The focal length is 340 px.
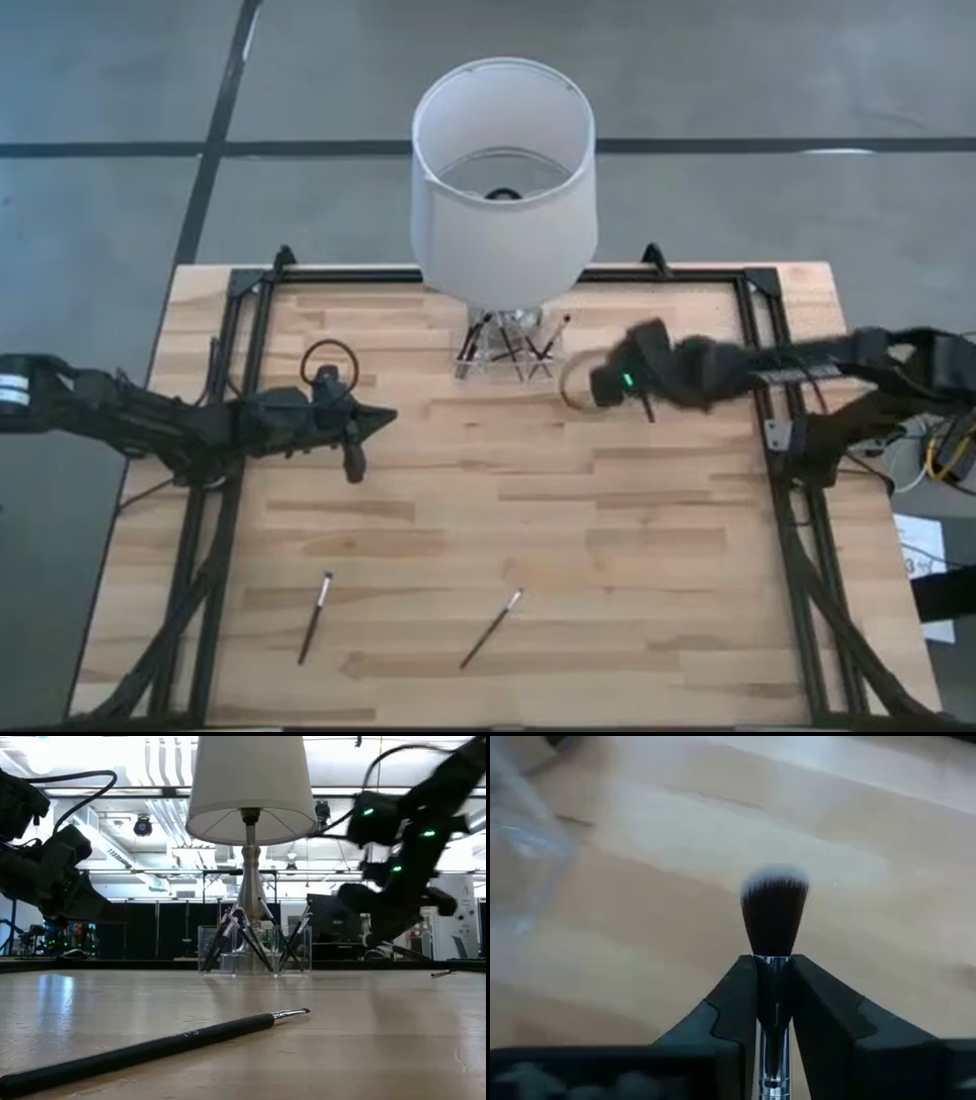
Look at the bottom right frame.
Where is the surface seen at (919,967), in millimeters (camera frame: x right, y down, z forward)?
(92, 24, 164)

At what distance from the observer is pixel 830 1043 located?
2.74 inches

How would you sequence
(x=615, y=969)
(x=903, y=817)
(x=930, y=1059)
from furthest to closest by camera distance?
(x=903, y=817) → (x=615, y=969) → (x=930, y=1059)

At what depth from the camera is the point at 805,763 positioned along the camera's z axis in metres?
0.195

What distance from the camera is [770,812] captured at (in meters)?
0.187

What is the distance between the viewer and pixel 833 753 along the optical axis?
197 mm

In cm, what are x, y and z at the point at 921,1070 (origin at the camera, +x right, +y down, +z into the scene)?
(2.3, 1.9, 4.1)

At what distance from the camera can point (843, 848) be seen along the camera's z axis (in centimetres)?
18.2

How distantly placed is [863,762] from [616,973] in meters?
0.179

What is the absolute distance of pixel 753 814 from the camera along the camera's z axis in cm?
18.6

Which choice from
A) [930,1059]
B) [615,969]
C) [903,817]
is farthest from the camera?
[903,817]

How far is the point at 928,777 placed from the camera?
0.193 metres

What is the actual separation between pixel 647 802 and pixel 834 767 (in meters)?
0.109

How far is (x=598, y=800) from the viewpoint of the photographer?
190 millimetres

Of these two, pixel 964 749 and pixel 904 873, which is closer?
pixel 904 873

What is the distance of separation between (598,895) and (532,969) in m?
0.046

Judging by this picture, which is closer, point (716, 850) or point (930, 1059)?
point (930, 1059)

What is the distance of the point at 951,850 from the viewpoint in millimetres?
181

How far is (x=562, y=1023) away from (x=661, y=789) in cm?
13.0

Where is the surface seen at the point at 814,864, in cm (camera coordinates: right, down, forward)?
(4.4, -2.8, 17.9)

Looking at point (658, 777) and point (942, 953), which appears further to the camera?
point (658, 777)

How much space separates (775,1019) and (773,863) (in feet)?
0.342

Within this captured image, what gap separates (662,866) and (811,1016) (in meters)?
0.123
